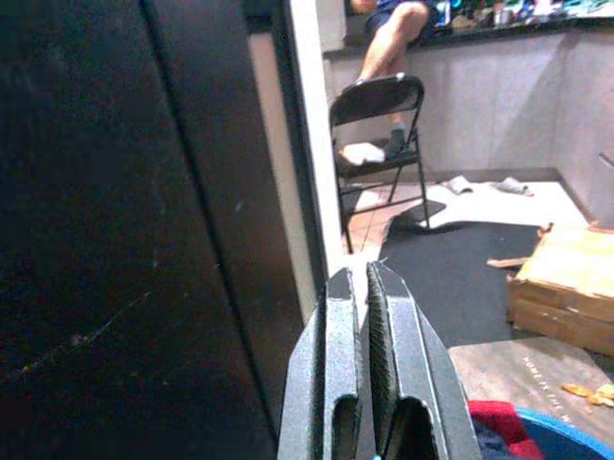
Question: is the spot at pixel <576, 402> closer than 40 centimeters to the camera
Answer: no

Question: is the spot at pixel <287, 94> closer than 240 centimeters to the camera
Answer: yes

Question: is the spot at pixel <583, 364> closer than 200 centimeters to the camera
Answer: yes

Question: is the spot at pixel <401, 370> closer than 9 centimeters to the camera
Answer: yes

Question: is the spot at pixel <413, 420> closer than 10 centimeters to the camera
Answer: yes

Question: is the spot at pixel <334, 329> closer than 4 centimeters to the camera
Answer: no

